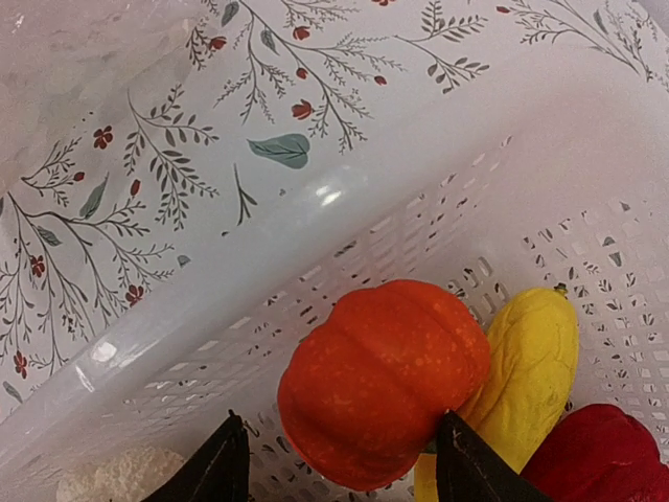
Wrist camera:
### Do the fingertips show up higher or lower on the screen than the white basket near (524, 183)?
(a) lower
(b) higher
(a)

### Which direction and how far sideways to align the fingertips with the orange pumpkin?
Right by 0.020 meters

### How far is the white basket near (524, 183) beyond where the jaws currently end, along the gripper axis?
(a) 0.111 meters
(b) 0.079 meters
(a)

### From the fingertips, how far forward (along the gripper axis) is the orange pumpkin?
0.008 meters

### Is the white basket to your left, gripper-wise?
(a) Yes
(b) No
(b)

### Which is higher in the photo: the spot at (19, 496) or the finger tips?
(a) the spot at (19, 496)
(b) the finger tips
(b)

